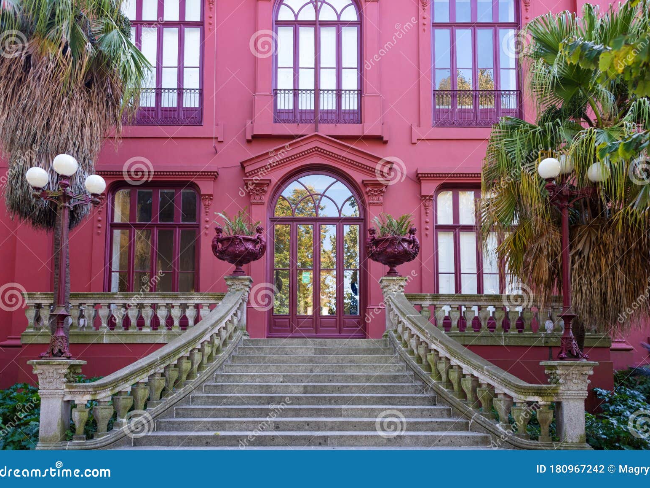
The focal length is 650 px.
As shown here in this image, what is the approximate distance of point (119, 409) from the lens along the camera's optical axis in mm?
8012

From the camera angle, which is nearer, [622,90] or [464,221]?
[622,90]

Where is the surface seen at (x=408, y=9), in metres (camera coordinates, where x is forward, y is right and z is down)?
(14.91, 1.91, -5.36)

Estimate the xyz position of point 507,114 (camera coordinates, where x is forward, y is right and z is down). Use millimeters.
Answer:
(14652, 4112, -2918)

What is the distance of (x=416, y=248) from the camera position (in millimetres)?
11328

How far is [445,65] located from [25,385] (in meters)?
10.8

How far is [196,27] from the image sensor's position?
14968 millimetres

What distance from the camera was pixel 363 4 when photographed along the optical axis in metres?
14.8

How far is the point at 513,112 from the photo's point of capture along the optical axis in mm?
14628

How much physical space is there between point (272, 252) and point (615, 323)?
7293mm

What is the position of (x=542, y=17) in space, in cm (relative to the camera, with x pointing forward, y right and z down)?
(983, 329, -342)

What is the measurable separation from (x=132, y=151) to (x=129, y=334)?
474cm

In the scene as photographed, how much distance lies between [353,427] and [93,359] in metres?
5.18

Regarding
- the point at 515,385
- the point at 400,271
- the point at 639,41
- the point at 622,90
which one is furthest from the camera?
the point at 400,271

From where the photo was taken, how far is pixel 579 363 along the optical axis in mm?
7544

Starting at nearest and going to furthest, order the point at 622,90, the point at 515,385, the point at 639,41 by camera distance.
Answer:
the point at 639,41, the point at 515,385, the point at 622,90

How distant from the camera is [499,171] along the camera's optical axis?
999 centimetres

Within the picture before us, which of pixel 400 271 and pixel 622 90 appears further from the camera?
pixel 400 271

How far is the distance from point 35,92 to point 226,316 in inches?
185

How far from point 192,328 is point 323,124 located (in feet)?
20.7

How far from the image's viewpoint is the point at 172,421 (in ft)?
27.4

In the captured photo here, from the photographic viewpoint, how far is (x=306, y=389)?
938 cm

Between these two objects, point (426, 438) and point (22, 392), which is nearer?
point (426, 438)
